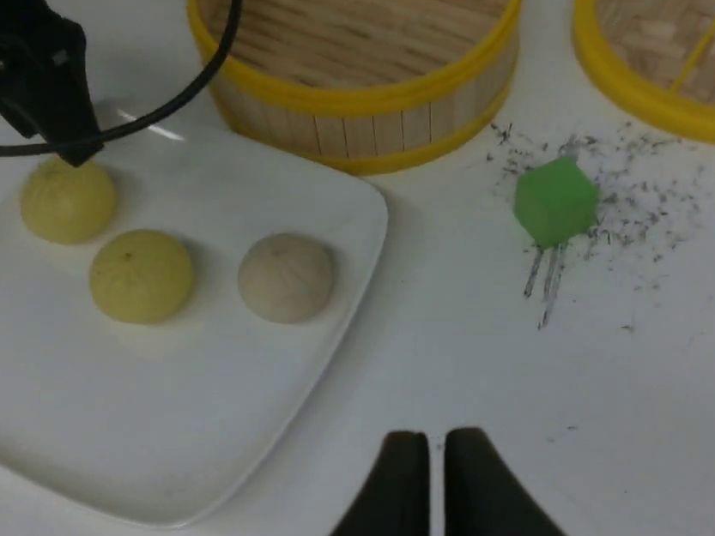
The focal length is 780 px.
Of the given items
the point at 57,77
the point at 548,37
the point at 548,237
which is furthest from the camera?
the point at 548,37

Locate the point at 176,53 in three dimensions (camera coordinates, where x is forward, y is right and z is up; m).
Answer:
(0.594, -0.134, 0.160)

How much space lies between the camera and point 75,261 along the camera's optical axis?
1.589 feet

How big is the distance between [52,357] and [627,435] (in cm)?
31.6

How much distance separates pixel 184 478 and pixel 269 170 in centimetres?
19.8

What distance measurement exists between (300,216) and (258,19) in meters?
0.157

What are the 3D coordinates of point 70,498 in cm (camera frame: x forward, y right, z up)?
(39.1, -14.1, -11.4)

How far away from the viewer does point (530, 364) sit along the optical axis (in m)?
0.423

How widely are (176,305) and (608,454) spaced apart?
0.811ft

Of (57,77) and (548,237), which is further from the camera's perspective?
(548,237)

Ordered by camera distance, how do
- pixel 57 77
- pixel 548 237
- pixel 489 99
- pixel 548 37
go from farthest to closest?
pixel 548 37 > pixel 489 99 > pixel 548 237 > pixel 57 77

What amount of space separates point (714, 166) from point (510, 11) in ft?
0.537

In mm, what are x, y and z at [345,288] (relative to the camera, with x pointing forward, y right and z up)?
(451, -7, -12)

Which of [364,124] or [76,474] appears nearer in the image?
[76,474]

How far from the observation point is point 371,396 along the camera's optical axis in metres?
0.420

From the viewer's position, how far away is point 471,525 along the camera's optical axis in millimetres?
86

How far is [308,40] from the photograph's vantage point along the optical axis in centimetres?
53.3

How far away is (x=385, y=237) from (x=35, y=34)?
8.52 inches

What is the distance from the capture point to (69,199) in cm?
46.6

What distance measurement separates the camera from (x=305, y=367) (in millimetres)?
427

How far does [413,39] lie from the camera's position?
0.525 m

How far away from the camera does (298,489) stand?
39.3cm

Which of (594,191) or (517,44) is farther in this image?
(517,44)
